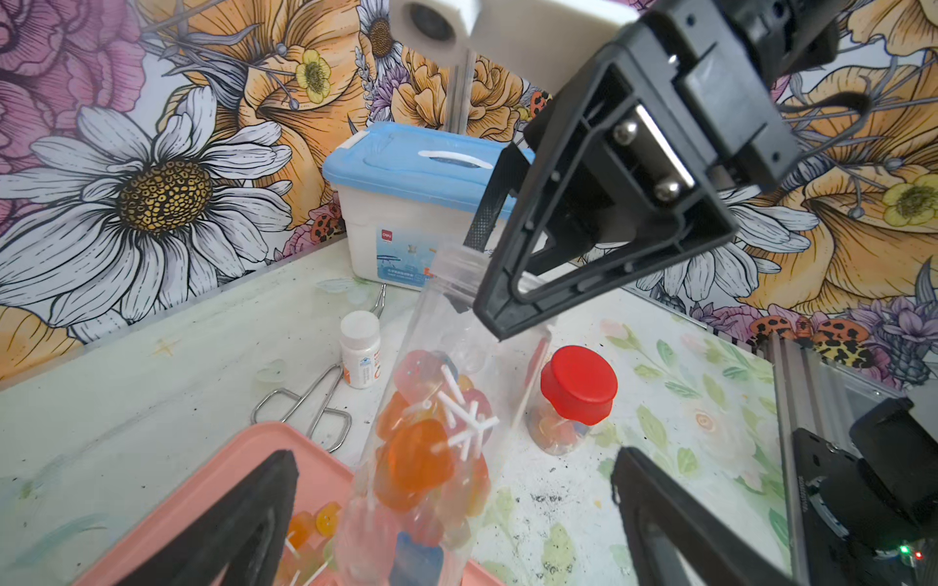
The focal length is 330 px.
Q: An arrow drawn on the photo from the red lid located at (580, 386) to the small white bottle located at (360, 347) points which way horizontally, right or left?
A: Left
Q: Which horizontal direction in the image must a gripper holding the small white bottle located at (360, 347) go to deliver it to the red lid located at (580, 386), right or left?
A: Right
